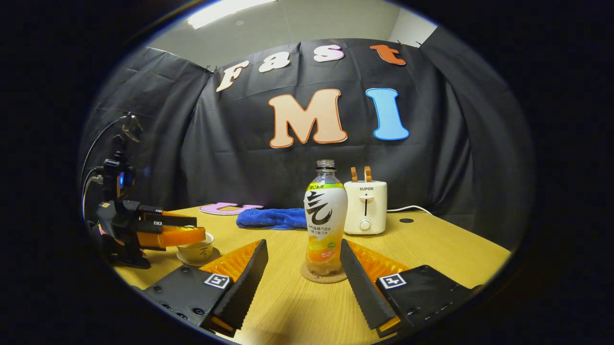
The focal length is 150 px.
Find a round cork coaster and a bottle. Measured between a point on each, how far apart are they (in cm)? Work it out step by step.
Round cork coaster: at (324, 279), depth: about 20.8 cm
Bottle: at (324, 200), depth: about 20.2 cm
Difference in the image plane: about 16.4 cm
Depth difference = 20.8 - 20.2 = 0.6 cm
Total distance = sqrt(difference in the image plane^2 + depth difference^2) = sqrt(16.4^2 + 0.6^2) = 16.4 cm
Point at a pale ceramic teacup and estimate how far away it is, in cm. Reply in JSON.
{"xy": [193, 253], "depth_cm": 17.5}
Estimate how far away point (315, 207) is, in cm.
20.7
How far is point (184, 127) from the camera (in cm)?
84.8
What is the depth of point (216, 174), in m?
0.92
